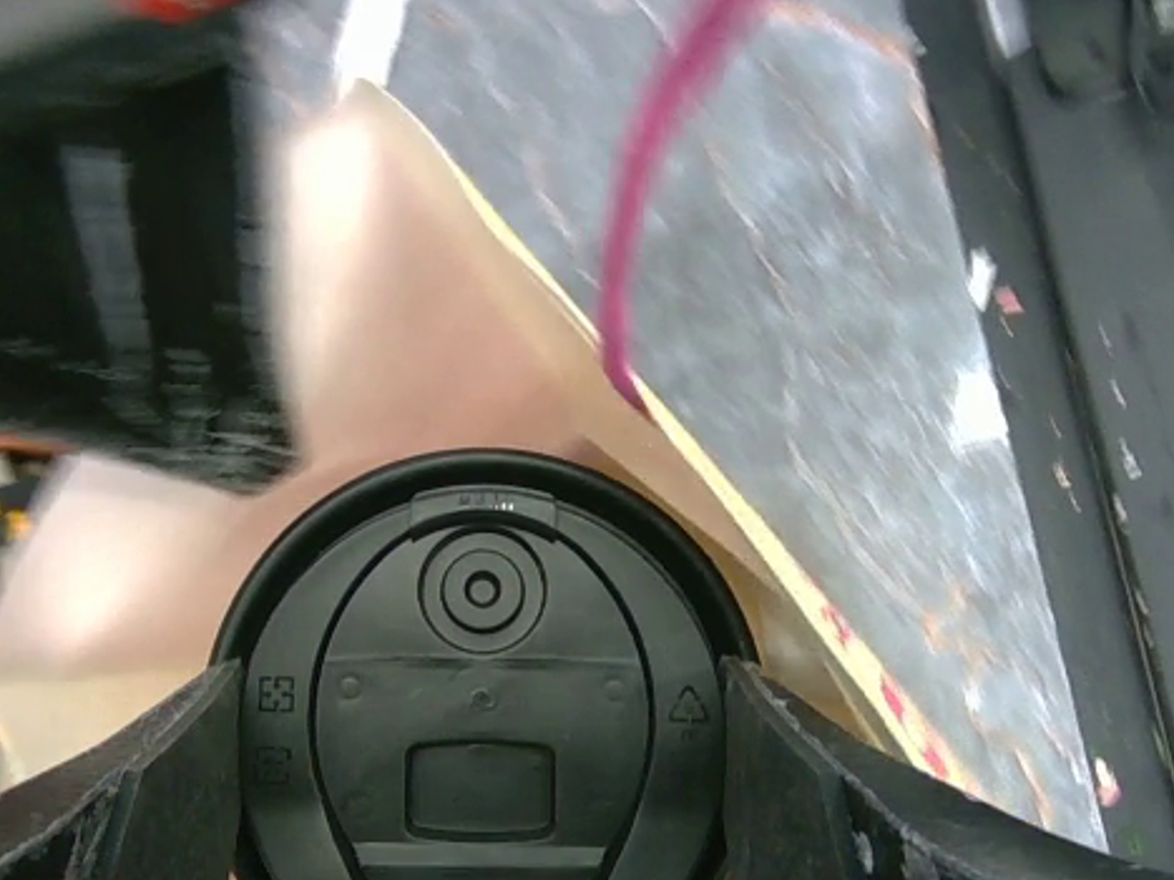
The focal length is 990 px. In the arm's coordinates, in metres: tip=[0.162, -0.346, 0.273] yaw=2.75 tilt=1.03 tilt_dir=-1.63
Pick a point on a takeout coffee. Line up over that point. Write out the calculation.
Takeout coffee: at (481, 745)
Going straight down, the gripper lands at: (486, 687)
Offset right in the image: about 0.003 m
Offset up in the image: about -0.007 m
Image right, in the arm's axes = (cos(yaw), sin(yaw)) = (cos(2.75), sin(2.75)) = (-0.924, 0.382)
Image up, in the arm's axes = (-sin(yaw), cos(yaw)) = (-0.382, -0.924)
Move = offset right * image right + offset up * image up = 0.003 * (-0.924, 0.382) + (-0.007) * (-0.382, -0.924) = (0.000, 0.008) m
Goal = tip + move = (0.162, -0.346) + (0.000, 0.008) = (0.162, -0.338) m
Length of the move = sqrt(0.000^2 + 0.008^2) = 0.008 m
Already lined up (within 0.02 m)? 0.008 < 0.02, so yes
